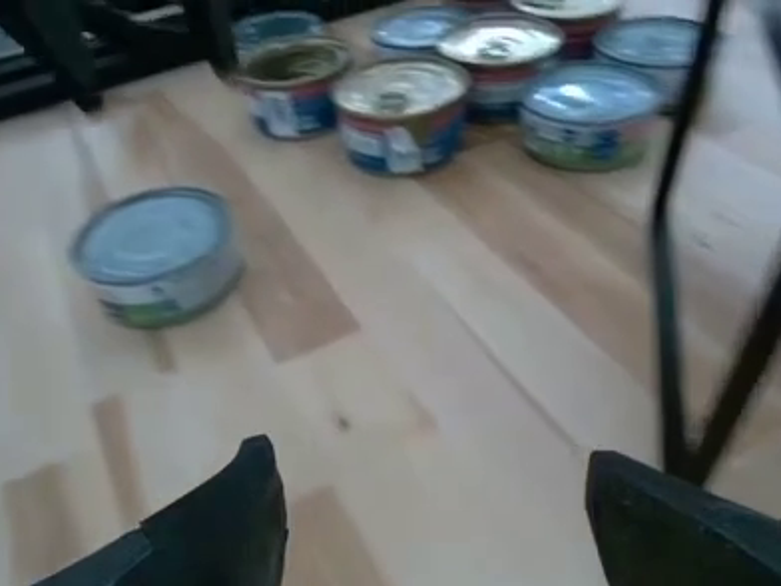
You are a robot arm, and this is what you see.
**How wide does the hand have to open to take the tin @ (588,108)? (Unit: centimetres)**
7.8

